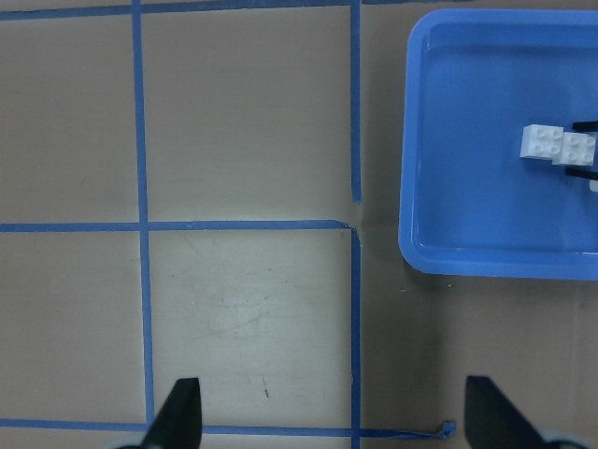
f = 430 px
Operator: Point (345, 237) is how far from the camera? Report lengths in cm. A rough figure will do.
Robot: Its depth is about 48 centimeters.
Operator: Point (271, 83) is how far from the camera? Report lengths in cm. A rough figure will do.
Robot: Its depth is about 48 centimeters.
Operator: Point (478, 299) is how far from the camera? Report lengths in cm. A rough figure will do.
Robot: Its depth is about 48 centimeters.
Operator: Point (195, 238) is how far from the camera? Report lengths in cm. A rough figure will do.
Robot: Its depth is about 49 centimeters.
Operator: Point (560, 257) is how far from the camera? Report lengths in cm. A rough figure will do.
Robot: Its depth is about 46 centimeters.
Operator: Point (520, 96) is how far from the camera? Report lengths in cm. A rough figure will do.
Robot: Its depth is about 46 centimeters.
